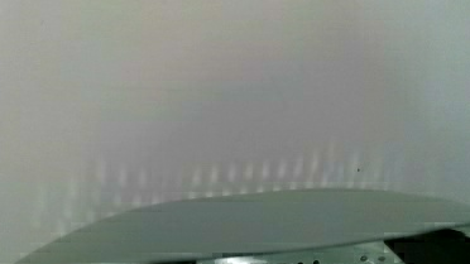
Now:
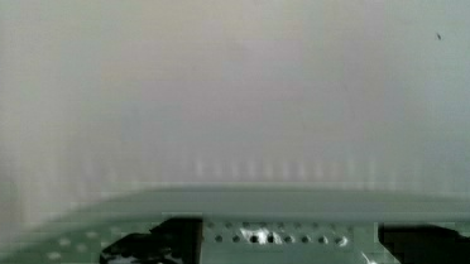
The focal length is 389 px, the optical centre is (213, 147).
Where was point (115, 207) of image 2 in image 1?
out of view
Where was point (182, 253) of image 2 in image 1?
on the gripper
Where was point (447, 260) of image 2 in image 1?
on the gripper
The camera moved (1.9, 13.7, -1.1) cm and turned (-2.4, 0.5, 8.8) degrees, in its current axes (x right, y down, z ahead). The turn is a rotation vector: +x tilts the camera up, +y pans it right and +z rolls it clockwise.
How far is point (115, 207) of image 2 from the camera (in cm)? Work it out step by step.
Match in image 1: out of view, so can't triangulate
Depth by eye ≈ 18.8 cm
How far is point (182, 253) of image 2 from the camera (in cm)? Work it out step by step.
Match in image 1: it moves with the camera, so can't triangulate
Depth by eye ≈ 11.7 cm
